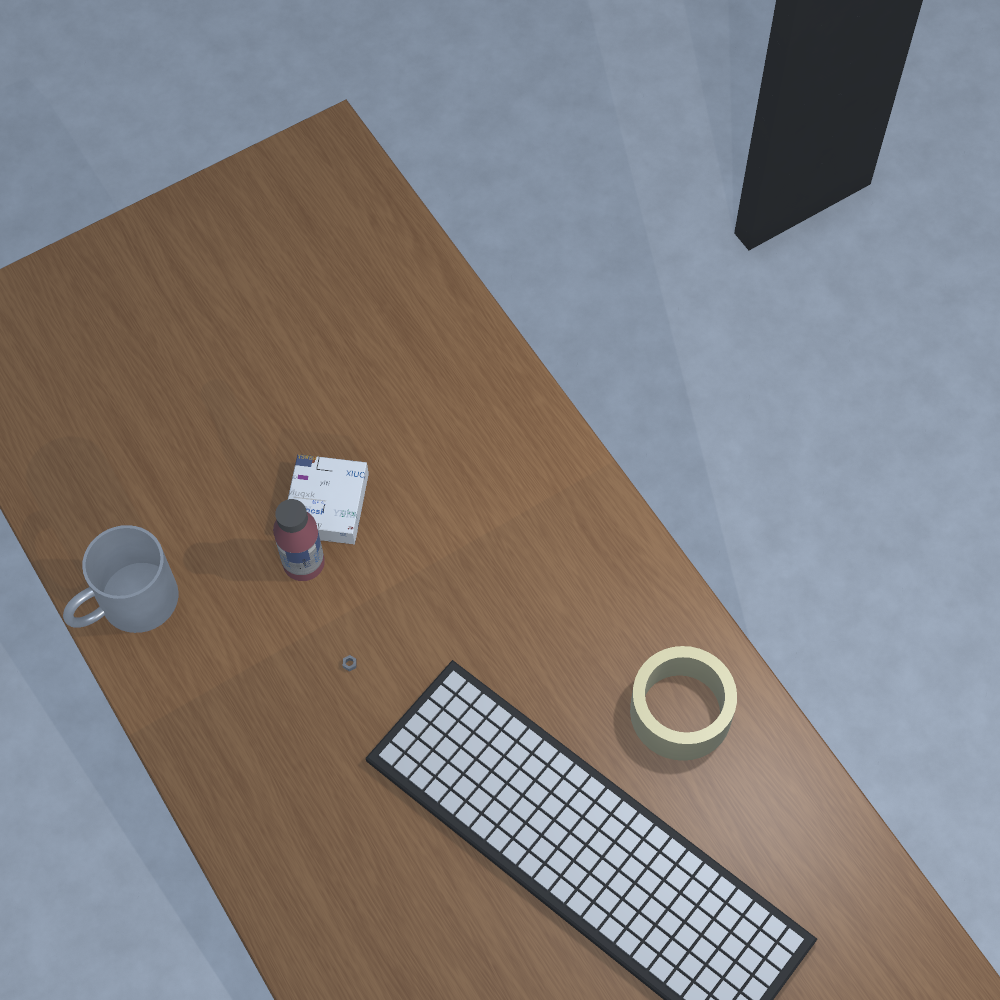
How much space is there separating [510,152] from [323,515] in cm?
154.3

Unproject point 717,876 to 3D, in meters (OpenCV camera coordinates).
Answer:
(0.201, 0.348, 1.655)

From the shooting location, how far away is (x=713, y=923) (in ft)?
5.362

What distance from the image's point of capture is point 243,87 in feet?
10.765

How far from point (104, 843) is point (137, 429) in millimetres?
969

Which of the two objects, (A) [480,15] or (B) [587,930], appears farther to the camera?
(A) [480,15]

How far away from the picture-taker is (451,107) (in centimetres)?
325.5

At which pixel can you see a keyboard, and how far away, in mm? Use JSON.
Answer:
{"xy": [587, 847], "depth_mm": 1671}

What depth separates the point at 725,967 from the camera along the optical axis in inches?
63.63

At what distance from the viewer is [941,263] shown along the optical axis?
3.089 metres

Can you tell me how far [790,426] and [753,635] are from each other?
380 millimetres

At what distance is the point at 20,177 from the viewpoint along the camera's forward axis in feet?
10.481

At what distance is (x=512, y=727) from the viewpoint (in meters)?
1.722

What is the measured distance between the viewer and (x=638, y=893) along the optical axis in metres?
1.647

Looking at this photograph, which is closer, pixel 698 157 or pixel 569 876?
pixel 569 876

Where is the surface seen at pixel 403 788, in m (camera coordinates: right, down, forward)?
(-0.092, 0.274, 1.700)

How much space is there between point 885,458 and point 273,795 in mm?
1514
